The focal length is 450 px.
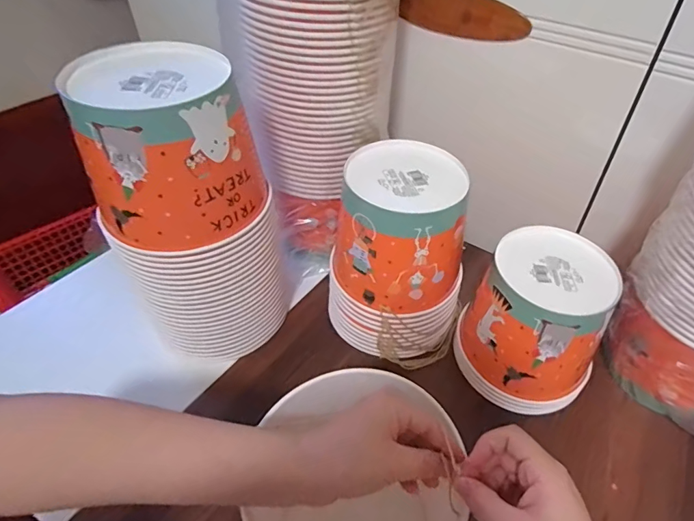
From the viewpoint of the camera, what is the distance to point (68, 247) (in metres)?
1.107

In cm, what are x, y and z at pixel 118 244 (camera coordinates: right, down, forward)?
(-21.6, -1.6, 46.0)

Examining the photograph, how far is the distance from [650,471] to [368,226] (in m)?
0.398

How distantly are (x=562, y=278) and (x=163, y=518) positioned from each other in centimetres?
44.7

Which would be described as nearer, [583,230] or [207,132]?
[207,132]

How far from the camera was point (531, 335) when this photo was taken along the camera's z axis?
16.88 inches

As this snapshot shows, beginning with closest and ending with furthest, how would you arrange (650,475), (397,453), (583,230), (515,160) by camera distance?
(397,453)
(650,475)
(583,230)
(515,160)

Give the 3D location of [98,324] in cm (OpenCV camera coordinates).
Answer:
(-34.5, 8.9, 68.4)

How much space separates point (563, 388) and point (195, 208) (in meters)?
0.423

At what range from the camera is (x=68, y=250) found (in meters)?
1.113

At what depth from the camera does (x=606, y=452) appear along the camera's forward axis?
464 mm

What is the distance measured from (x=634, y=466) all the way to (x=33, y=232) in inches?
45.56

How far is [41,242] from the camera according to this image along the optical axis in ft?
3.463

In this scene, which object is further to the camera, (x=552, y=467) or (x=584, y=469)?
(x=584, y=469)

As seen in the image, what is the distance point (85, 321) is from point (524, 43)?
67.9 centimetres

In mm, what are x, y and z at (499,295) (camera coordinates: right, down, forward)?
(159, 36, 447)

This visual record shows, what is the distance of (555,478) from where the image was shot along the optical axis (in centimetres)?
27.1

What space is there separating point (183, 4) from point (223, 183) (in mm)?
927

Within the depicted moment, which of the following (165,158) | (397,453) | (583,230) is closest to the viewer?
(397,453)

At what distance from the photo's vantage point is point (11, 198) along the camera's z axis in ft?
3.336

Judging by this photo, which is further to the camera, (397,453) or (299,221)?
(299,221)

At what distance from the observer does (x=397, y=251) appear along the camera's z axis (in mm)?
445

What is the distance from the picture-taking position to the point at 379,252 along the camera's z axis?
450 mm
